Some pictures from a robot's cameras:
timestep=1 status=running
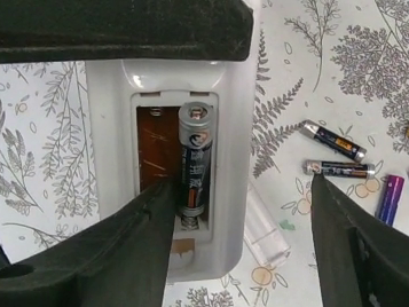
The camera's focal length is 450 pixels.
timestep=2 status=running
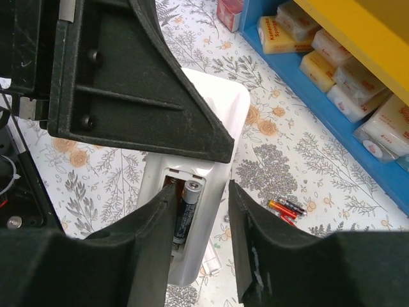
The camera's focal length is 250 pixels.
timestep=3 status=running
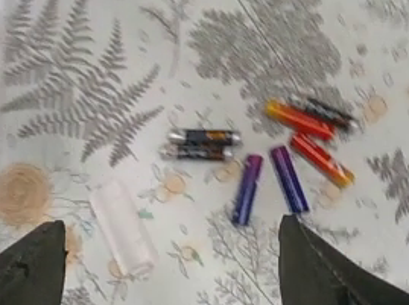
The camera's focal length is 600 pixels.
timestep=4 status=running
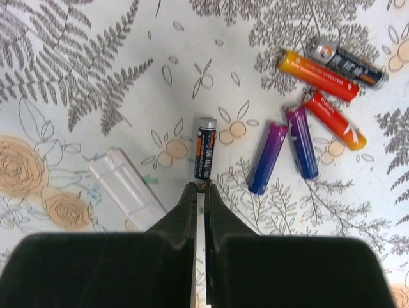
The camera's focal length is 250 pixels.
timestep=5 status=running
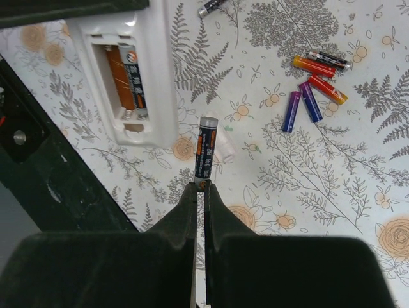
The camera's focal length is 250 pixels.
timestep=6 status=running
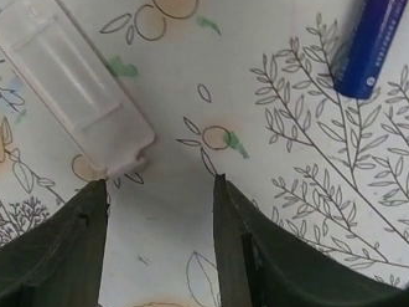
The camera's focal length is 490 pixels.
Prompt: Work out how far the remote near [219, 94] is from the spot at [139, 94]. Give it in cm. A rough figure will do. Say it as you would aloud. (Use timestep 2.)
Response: Four centimetres

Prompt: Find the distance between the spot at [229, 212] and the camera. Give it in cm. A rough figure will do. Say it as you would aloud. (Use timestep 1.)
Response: Fifteen centimetres

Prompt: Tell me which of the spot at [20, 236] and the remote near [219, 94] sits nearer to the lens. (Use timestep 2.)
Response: The spot at [20, 236]

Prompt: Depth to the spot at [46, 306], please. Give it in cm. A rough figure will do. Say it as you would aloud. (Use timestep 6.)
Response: Seven centimetres

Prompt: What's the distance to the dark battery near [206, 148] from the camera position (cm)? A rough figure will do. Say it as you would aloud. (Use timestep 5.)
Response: Fourteen centimetres

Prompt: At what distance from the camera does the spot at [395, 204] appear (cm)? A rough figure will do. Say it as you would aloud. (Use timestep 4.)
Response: Seventeen centimetres

